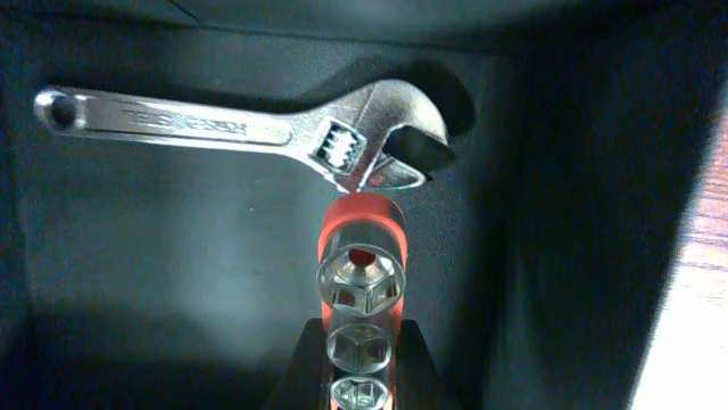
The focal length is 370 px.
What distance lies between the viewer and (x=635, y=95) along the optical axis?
79mm

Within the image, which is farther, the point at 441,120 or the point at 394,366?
the point at 441,120

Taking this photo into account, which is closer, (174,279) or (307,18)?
(307,18)

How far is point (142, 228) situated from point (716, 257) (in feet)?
0.761

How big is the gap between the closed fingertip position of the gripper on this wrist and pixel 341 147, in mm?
68

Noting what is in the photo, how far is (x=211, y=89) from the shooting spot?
136mm

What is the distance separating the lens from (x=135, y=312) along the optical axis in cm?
15.8

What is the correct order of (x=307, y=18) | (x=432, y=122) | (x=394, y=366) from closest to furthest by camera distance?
1. (x=394, y=366)
2. (x=307, y=18)
3. (x=432, y=122)

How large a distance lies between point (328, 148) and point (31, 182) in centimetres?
12.1

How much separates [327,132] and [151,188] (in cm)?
7.5

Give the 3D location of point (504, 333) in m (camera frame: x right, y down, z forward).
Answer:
(0.055, 0.049, 0.140)

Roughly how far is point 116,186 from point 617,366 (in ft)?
0.563

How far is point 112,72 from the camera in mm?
136

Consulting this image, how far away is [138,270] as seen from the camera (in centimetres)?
15.4

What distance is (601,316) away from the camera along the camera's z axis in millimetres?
84

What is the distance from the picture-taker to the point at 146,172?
0.145m

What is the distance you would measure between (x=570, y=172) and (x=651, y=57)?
3.6 cm

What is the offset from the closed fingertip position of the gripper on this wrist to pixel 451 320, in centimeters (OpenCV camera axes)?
(3.8, 1.4, 6.1)

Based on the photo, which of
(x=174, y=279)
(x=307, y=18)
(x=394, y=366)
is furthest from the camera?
(x=174, y=279)

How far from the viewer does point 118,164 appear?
144 millimetres

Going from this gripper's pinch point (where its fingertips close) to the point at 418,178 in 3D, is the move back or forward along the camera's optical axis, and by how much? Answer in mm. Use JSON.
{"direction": "forward", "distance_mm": 42}

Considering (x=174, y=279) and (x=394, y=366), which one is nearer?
(x=394, y=366)

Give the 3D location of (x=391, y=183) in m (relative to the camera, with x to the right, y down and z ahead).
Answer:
(0.012, -0.007, 0.137)

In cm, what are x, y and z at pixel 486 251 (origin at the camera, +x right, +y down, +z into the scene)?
(5.0, 1.9, 14.8)

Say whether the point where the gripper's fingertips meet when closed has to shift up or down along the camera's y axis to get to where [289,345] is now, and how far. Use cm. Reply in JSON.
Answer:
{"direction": "down", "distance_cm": 2.7}

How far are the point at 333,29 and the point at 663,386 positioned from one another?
0.657ft

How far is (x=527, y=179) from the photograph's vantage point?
0.132 metres
